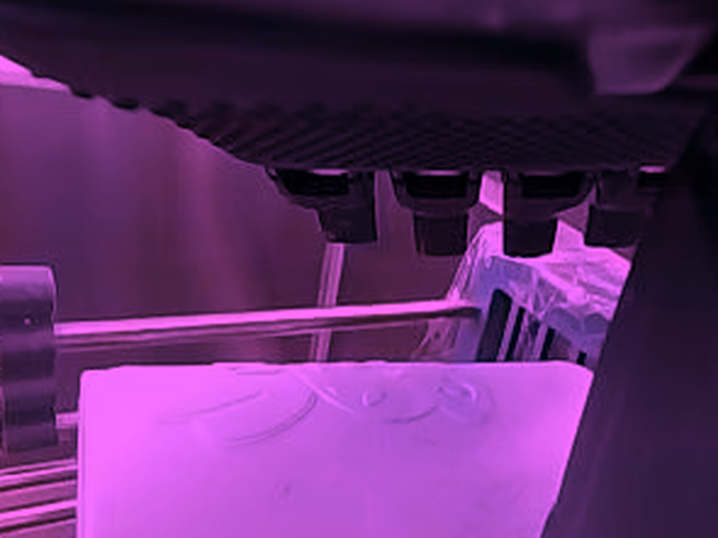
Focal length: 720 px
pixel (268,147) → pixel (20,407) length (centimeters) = 12.7
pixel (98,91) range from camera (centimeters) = 6.7
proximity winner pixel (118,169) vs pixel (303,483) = pixel (303,483)
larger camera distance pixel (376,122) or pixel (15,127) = pixel (15,127)
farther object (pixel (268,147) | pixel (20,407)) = pixel (20,407)
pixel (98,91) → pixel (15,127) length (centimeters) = 28.4
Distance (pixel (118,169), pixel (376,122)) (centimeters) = 29.5
